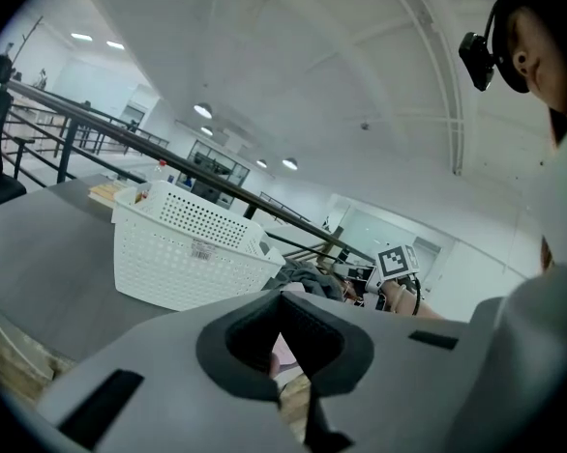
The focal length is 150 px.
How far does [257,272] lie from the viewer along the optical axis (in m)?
0.297

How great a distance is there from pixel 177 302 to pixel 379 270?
0.432 metres

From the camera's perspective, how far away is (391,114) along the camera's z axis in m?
2.001

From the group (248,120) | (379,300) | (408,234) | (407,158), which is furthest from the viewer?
(248,120)

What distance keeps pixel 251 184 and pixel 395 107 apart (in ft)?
19.133

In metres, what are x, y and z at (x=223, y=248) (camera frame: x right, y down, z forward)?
(-0.104, 0.040, 0.244)

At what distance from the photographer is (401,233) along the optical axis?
158.42 inches

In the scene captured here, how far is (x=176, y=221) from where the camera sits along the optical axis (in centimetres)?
39.6

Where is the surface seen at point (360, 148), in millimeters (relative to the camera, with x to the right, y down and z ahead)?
(2068, -2069, 3369)

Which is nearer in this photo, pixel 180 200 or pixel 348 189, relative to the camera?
pixel 180 200

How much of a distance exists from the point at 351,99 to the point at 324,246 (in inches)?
136.36

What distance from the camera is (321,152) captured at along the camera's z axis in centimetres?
435.9

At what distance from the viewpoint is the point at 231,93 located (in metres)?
3.155

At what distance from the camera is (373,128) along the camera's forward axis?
2566mm

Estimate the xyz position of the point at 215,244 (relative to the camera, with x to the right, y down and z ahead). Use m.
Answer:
(-0.114, 0.032, 0.232)

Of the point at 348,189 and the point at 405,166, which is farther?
the point at 348,189

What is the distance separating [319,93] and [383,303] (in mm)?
3742

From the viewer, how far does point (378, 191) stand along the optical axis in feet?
11.040

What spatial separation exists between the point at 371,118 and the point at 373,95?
22.17 inches

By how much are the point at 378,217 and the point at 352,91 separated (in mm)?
3951

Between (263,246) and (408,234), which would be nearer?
(263,246)

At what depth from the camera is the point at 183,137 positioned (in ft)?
15.890

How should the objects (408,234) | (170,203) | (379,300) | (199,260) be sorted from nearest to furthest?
(199,260)
(379,300)
(170,203)
(408,234)
